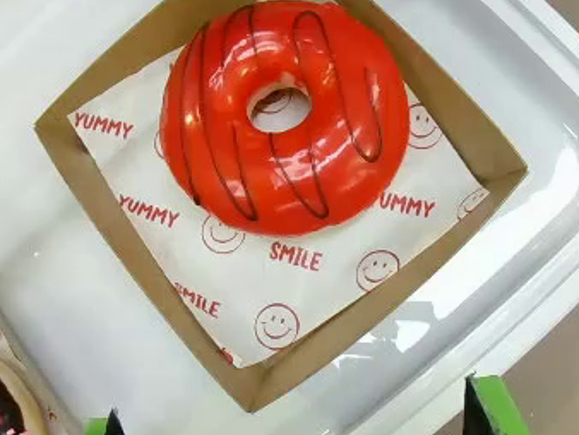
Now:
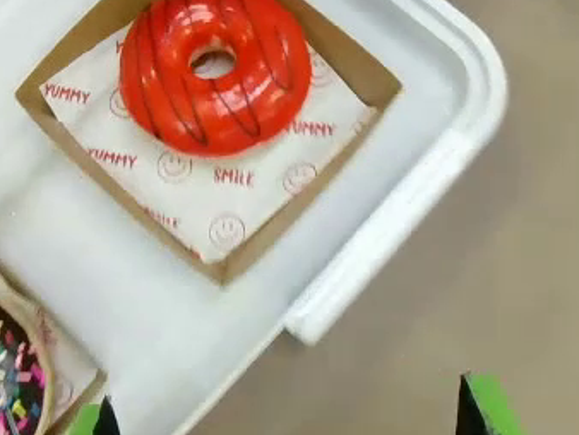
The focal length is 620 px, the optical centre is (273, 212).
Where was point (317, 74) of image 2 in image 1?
[419, 132]
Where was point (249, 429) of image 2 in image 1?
out of view
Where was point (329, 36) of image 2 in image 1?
[438, 86]
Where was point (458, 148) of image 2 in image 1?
out of view
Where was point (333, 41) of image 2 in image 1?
[442, 94]
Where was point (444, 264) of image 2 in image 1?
[545, 396]
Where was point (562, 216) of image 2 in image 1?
out of view
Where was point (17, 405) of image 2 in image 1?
out of view
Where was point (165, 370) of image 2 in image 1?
out of view
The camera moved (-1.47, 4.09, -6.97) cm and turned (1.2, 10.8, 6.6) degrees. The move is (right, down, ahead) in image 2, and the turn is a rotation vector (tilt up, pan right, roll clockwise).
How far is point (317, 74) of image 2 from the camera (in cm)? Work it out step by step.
In image 1: (419, 132)
Lens distortion: small
Corrected for the turn = (419, 132) rotated by (-1.2, -10.8, -6.6) degrees = (291, 138)
Shift in y = 138 − 74 = 64 px
Pixels from centre = 138 − 212 = -74 px
Depth = (focal length × move down − pixels from centre × move ahead) ÷ shift = (620 × 4.09 − (-74) × (-6.97)) ÷ 64 = (2535.8 − 515.78) ÷ 64 = 2020.02 ÷ 64 = 31.6 cm
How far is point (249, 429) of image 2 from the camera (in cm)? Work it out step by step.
In image 1: out of view, so can't triangulate
Depth by eye ≈ 29.5 cm
